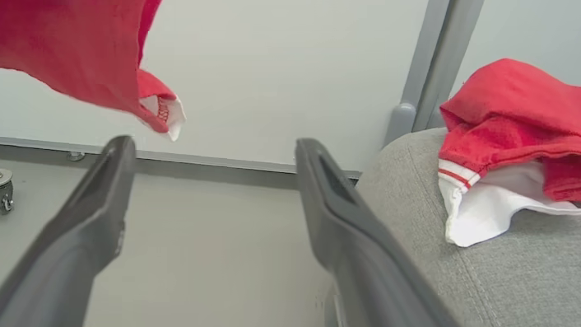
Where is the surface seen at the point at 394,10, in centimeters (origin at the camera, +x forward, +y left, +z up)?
(71.1, -17.1, 25.8)

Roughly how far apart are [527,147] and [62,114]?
810 mm

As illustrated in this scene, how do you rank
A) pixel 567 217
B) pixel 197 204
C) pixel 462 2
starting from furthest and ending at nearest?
pixel 197 204 > pixel 462 2 > pixel 567 217

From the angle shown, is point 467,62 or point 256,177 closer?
point 467,62

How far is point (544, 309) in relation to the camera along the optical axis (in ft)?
0.999

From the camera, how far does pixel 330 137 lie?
2.760 feet

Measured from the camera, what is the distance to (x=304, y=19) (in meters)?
0.710

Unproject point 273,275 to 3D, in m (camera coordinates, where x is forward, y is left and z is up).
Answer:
(0.748, 0.032, -0.203)

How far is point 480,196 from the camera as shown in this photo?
36.8 centimetres

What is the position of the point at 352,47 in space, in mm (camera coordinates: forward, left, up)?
(742, -108, 207)

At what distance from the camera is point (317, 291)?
0.731 m

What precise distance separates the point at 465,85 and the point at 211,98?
478 millimetres

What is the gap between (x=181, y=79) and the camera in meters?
0.760

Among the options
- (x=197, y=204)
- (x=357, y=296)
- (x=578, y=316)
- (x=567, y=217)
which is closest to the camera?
(x=357, y=296)

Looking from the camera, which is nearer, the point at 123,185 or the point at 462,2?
the point at 123,185

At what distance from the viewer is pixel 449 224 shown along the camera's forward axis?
36.3 centimetres

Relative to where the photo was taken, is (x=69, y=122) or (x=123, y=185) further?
(x=69, y=122)

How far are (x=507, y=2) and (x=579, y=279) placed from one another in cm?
54.0

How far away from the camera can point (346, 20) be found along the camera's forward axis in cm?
71.5

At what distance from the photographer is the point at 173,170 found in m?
0.959

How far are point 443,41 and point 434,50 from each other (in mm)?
22

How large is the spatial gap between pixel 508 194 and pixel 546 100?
0.093 m

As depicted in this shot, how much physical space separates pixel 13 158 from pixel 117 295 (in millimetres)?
519
